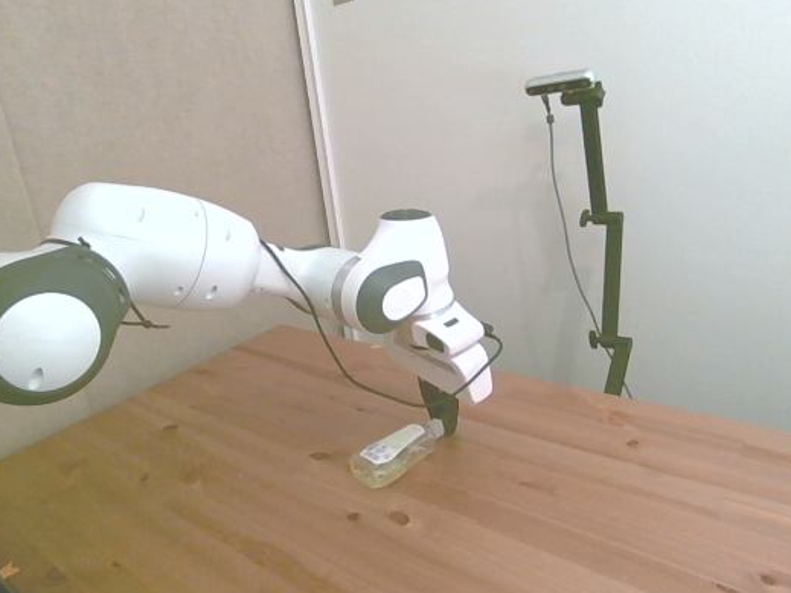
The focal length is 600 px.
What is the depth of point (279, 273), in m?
0.741
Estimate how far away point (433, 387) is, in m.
0.883
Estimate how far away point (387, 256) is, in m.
0.723
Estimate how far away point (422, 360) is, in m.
0.845
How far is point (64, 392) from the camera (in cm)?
42.1
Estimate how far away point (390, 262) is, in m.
0.718
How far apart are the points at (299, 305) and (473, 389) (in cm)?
25.0
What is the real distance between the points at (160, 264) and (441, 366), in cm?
42.9
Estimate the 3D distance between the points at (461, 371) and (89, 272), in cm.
47.3
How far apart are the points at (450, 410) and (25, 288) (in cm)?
60.5
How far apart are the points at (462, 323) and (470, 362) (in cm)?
5.0
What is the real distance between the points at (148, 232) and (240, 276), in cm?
9.5
